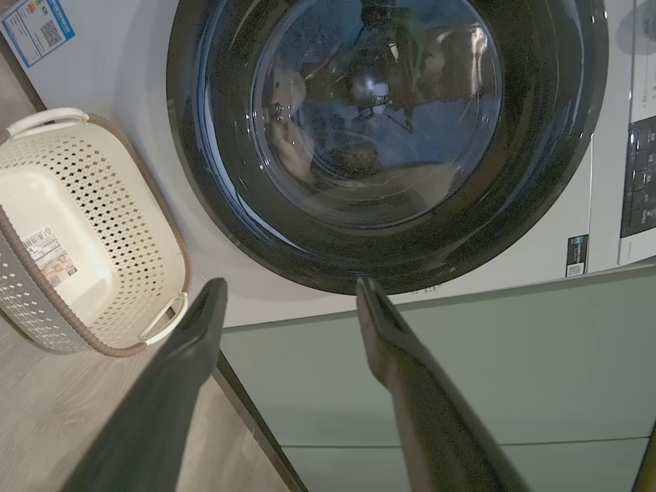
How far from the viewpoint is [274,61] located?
39.3cm

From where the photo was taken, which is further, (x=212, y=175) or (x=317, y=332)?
(x=317, y=332)

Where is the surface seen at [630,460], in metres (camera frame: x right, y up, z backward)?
(0.600, -0.426, -0.686)

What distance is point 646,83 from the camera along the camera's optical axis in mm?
354

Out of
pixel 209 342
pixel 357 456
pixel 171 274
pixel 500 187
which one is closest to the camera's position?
pixel 209 342

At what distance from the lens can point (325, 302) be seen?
0.569 m

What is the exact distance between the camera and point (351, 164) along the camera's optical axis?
44.6 cm

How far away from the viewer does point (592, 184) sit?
1.364 feet

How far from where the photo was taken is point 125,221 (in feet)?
1.632

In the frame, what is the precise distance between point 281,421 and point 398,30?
2.737 feet

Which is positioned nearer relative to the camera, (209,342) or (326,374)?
(209,342)

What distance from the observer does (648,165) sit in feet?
1.304

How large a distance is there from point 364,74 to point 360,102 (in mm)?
32

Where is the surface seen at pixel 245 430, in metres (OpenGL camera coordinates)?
(-0.211, -0.474, -0.836)

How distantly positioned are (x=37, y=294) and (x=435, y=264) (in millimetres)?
474

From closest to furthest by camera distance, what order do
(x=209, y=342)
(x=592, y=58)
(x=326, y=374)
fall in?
(x=209, y=342) < (x=592, y=58) < (x=326, y=374)

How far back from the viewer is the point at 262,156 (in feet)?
1.467

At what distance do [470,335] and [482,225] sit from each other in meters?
0.223

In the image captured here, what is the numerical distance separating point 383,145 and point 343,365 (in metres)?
0.428

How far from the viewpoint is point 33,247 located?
41.4 centimetres

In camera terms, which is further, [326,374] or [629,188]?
[326,374]

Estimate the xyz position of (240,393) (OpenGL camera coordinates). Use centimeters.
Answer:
(-22.0, -37.3, -82.3)

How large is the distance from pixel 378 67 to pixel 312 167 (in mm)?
146
